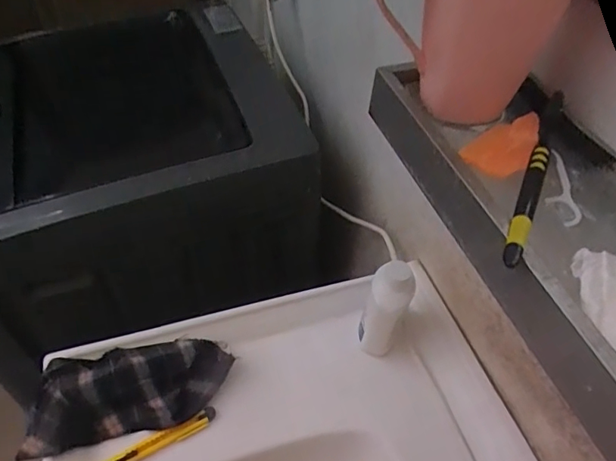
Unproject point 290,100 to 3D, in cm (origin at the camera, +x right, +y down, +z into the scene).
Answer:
(-4.3, -32.8, 120.1)

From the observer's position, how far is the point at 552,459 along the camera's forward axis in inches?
18.25

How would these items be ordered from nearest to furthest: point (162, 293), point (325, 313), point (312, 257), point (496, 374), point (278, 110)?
point (496, 374), point (325, 313), point (162, 293), point (312, 257), point (278, 110)

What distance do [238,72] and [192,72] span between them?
0.14 m

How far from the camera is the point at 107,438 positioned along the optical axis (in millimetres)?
494

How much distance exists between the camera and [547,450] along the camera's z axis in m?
0.47

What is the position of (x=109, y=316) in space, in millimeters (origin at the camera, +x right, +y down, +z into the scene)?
(-306, 132, 734)

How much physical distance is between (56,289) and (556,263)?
0.63 m

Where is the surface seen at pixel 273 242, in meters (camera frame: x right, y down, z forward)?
(-0.060, 0.022, 0.833)

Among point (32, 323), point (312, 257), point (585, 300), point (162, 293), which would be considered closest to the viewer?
point (585, 300)

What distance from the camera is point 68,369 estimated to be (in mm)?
515

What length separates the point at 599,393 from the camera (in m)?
0.23

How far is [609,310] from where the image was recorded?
0.24 meters

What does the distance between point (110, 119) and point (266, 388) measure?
476 millimetres

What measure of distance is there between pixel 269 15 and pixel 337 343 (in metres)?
0.61

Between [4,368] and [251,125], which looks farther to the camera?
[251,125]

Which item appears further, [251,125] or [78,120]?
[251,125]

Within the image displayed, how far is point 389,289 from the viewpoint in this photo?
1.699ft

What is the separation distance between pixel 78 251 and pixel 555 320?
0.58 m

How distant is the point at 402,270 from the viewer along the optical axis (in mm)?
514

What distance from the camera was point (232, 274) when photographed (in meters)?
0.82

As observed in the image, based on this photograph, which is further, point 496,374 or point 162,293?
point 162,293

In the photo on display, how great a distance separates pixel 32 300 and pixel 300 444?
421 mm
